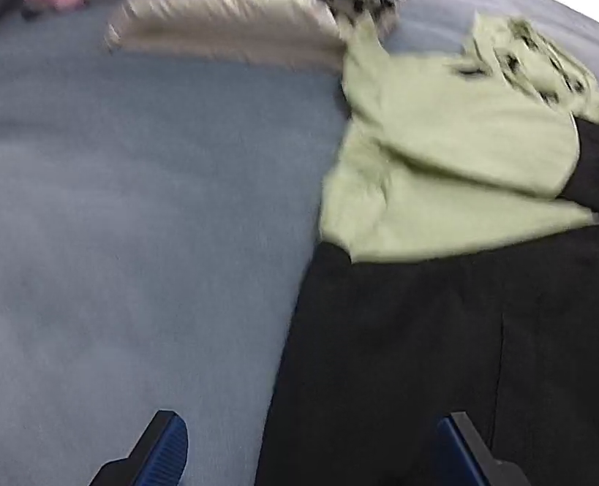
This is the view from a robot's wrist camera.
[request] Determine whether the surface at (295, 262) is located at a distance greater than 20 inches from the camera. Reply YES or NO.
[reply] NO
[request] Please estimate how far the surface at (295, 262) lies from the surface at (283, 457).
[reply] 121 millimeters
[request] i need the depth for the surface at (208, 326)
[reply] 227 millimeters
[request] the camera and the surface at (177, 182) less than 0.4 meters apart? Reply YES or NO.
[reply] YES
